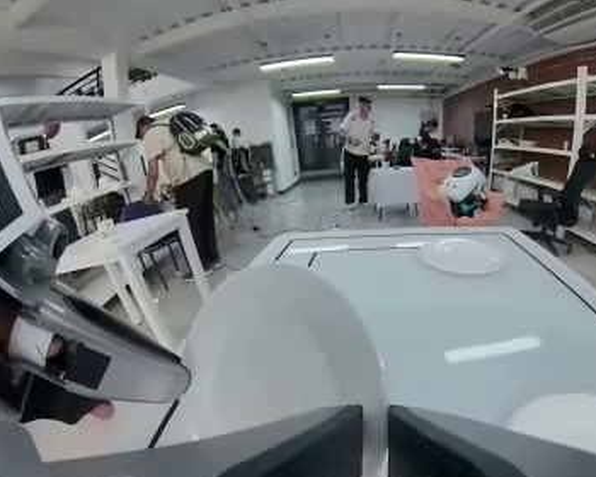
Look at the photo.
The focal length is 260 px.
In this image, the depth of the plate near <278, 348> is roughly 16 centimetres.
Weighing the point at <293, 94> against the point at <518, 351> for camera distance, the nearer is the point at <518, 351>.
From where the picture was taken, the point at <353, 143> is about 365 centimetres away.
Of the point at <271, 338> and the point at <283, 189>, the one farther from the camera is the point at <283, 189>.
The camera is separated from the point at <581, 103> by 154 centimetres.
